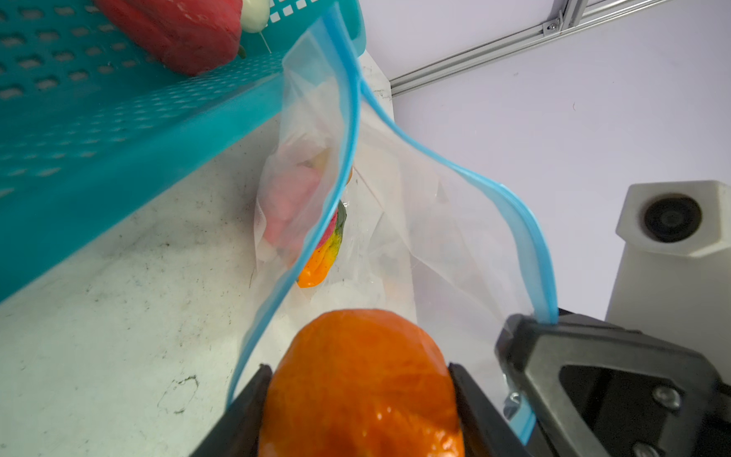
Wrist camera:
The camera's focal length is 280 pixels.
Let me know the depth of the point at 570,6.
about 52.4 cm

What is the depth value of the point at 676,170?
about 54.7 cm

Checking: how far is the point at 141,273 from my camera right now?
about 16.7 cm

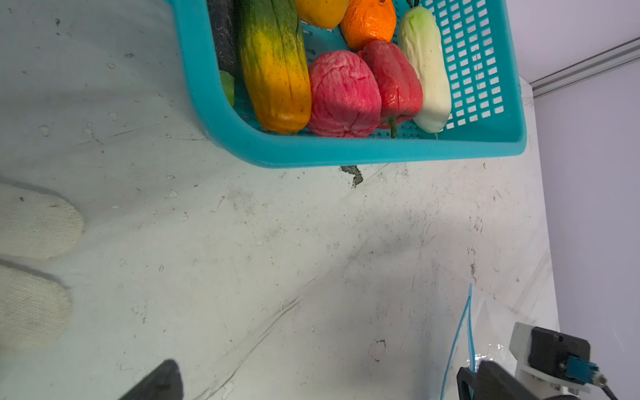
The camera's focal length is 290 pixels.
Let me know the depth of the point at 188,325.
about 19.6 cm

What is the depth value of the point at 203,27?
about 12.0 cm

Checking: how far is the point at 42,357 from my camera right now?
about 15.6 cm

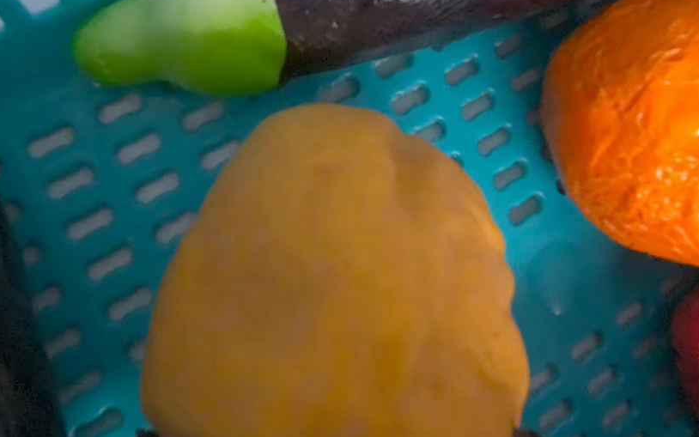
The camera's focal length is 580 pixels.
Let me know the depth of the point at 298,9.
about 10.4 cm

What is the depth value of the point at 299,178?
about 8.5 cm

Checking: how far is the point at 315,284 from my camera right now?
about 8.0 cm

